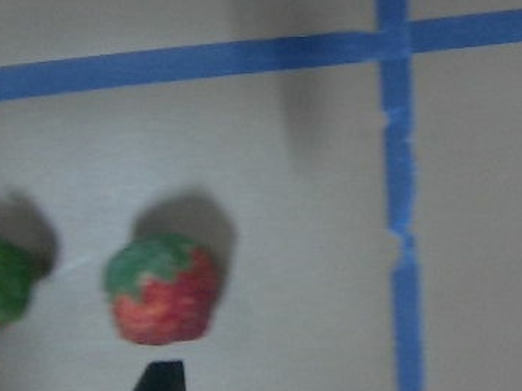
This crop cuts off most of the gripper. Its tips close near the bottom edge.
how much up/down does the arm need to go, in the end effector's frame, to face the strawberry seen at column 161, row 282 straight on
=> 0.4 inches up relative to the gripper axis.
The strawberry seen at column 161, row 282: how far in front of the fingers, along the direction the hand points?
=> The strawberry seen at column 161, row 282 is 1.2 inches ahead.
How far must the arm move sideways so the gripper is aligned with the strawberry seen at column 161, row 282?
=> For the strawberry seen at column 161, row 282: 2.4 inches left.
